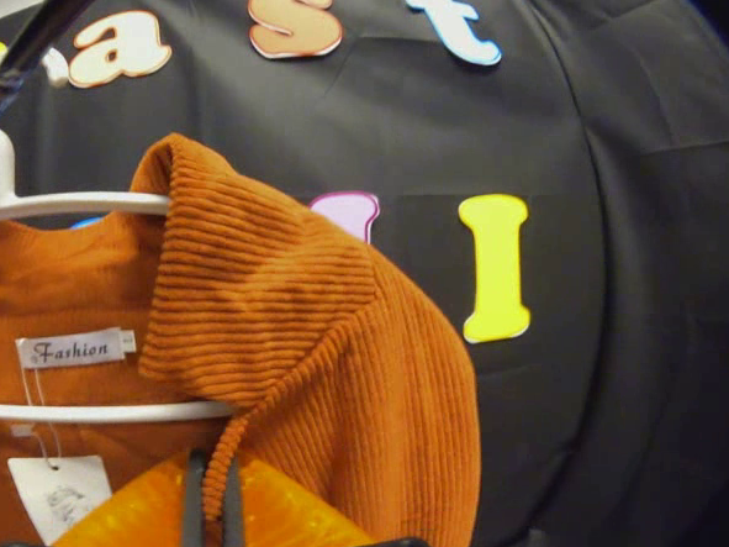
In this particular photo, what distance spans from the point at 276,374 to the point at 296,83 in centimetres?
70.1

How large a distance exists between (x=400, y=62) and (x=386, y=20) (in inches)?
5.61

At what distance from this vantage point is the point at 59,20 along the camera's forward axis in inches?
3.17

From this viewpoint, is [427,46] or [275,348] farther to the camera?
[427,46]

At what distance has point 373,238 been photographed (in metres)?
0.665

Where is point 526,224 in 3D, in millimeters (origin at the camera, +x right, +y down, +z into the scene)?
(334, -105, 744)

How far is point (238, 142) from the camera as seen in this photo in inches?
24.70

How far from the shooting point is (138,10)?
59.0cm

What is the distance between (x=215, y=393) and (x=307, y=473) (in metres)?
0.054

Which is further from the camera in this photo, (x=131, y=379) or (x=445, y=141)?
(x=445, y=141)

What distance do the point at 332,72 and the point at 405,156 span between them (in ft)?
0.756

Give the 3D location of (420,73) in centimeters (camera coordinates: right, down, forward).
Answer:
(15.4, -45.2, 72.6)

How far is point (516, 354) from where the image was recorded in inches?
28.36

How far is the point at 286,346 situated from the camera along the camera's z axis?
0.121 meters

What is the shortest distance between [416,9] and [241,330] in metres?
0.980

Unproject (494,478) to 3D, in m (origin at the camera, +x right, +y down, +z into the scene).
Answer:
(0.328, 0.471, 0.718)

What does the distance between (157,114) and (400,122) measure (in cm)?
45.2

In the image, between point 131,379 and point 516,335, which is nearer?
point 131,379

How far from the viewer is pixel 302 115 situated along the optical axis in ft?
2.163

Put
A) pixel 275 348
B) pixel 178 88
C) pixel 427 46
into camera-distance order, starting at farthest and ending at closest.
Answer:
pixel 427 46 → pixel 178 88 → pixel 275 348

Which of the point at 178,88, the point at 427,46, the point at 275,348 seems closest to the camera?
the point at 275,348

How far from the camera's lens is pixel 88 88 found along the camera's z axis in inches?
21.94

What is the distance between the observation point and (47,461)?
0.372 feet
